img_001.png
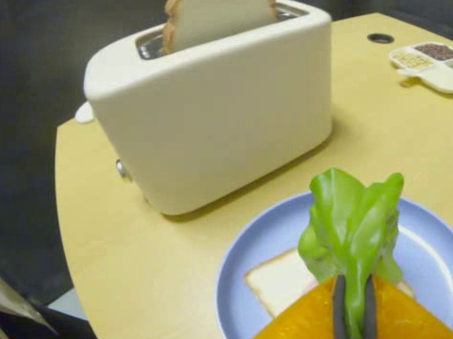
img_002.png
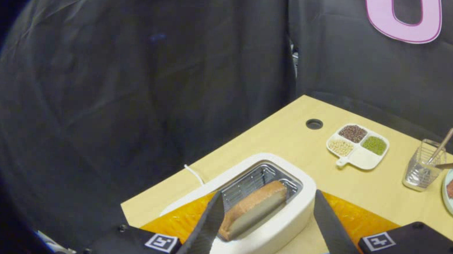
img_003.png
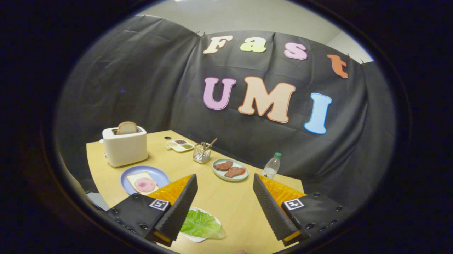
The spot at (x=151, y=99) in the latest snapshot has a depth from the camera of 86.1 cm.
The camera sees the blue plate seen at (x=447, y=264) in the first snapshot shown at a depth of 19.4 cm.
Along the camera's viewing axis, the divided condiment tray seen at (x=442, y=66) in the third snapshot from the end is 39.5 cm out.
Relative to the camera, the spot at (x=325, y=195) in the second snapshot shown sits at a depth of 11.8 cm.
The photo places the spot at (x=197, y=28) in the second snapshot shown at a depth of 55.9 cm.
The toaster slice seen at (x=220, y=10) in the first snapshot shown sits 20.2 cm from the camera.
